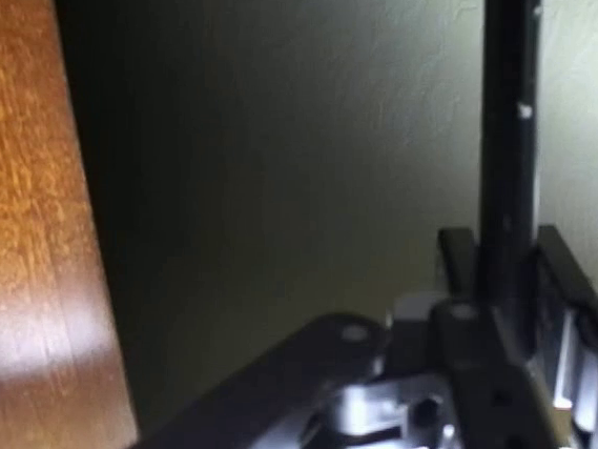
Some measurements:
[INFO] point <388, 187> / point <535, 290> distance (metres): 0.329
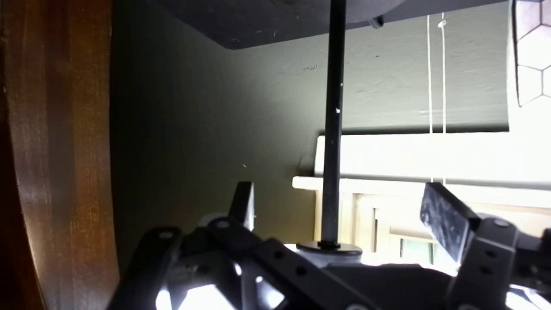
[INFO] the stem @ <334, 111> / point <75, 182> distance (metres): 0.341
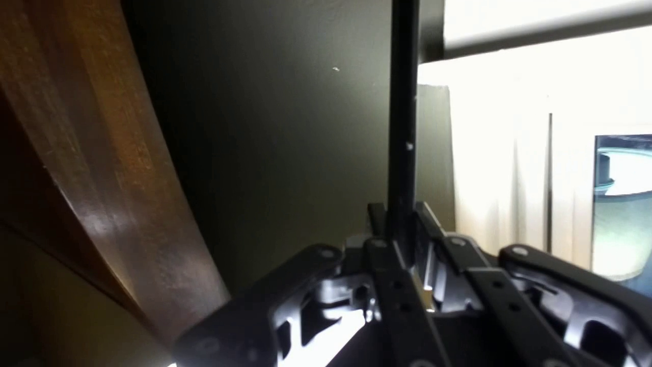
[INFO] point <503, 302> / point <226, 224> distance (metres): 0.725
